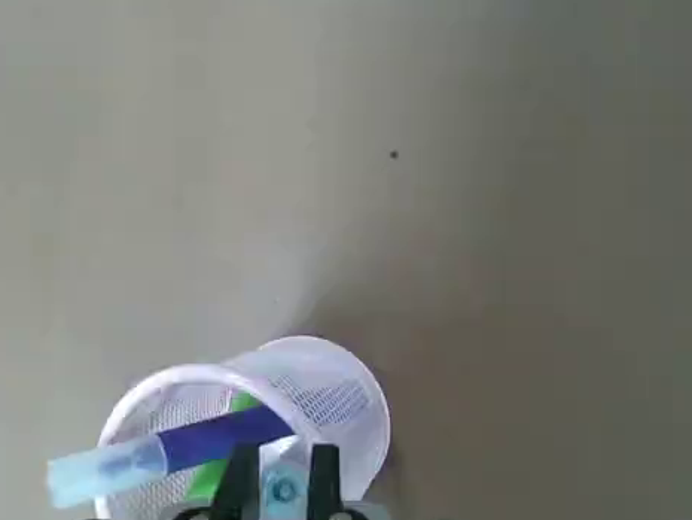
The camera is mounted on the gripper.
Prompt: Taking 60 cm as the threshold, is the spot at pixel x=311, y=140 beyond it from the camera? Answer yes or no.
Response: No

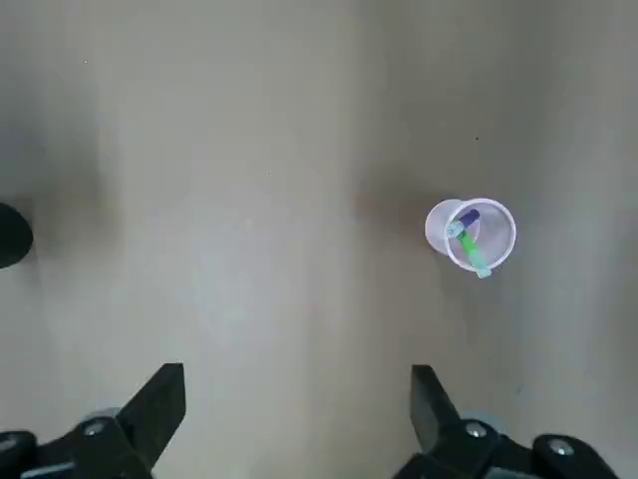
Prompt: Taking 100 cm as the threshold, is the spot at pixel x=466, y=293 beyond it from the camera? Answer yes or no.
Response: No

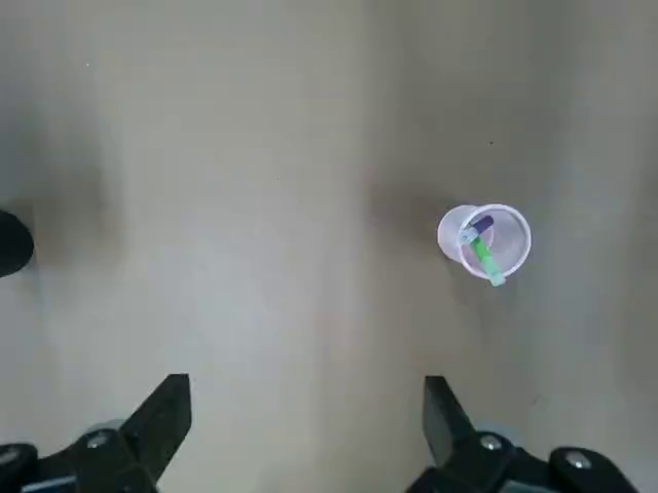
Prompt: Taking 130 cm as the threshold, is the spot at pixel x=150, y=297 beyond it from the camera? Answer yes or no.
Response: No

